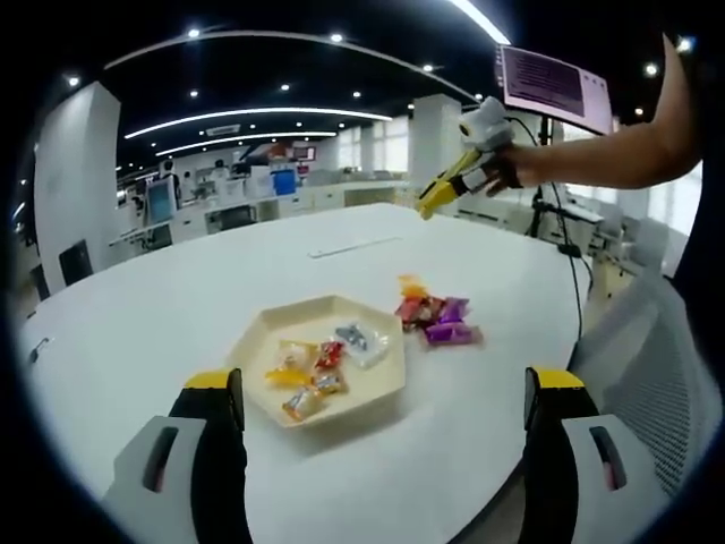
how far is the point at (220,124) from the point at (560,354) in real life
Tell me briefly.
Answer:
Close to 686 cm.
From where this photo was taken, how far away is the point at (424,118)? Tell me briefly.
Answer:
It's 409 cm away.
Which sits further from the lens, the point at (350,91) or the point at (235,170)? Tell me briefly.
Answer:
The point at (235,170) lies farther out.
